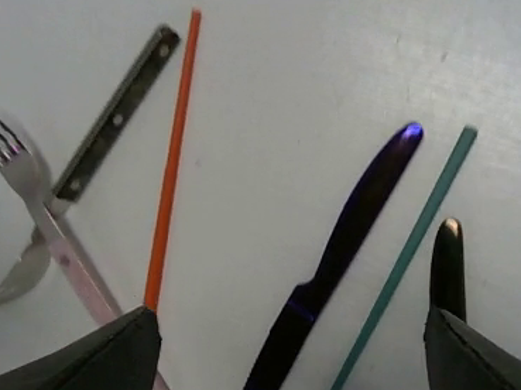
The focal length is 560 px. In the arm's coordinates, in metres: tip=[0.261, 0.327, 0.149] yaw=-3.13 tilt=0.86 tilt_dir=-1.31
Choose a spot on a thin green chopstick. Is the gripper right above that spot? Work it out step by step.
Thin green chopstick: pixel (466, 139)
Going straight down, the gripper lands at: (379, 278)
Gap right in the picture: about 0.042 m
Gap up in the picture: about 0.069 m
Picture right, in the arm's axes = (cos(yaw), sin(yaw)) = (cos(-3.13), sin(-3.13)) = (-1.000, -0.012)
Picture up, in the arm's axes = (-sin(yaw), cos(yaw)) = (0.012, -1.000)
Move = gap right * picture right + gap up * picture up = 0.042 * (-1.000, -0.012) + 0.069 * (0.012, -1.000) = (-0.041, -0.070) m
Target = tip + move = (0.261, 0.327) + (-0.041, -0.070) = (0.220, 0.257) m
Distance to move = sqrt((-0.041)^2 + (-0.070)^2) = 0.081 m
Lined up (within 0.02 m)? 0.081 >= 0.02, so no
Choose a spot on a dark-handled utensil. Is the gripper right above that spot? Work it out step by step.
Dark-handled utensil: pixel (309, 296)
Going straight down, the gripper lands at: (379, 278)
Gap right in the picture: about -0.036 m
Gap up in the picture: about -0.010 m
Picture right, in the arm's axes = (cos(yaw), sin(yaw)) = (cos(-3.13), sin(-3.13)) = (-1.000, -0.012)
Picture up, in the arm's axes = (-sin(yaw), cos(yaw)) = (0.012, -1.000)
Move = gap right * picture right + gap up * picture up = -0.036 * (-1.000, -0.012) + (-0.010) * (0.012, -1.000) = (0.036, 0.010) m
Target = tip + move = (0.261, 0.327) + (0.036, 0.010) = (0.297, 0.337) m
Distance to move = sqrt(0.036^2 + 0.010^2) = 0.037 m
Lined up (within 0.02 m)? 0.037 >= 0.02, so no
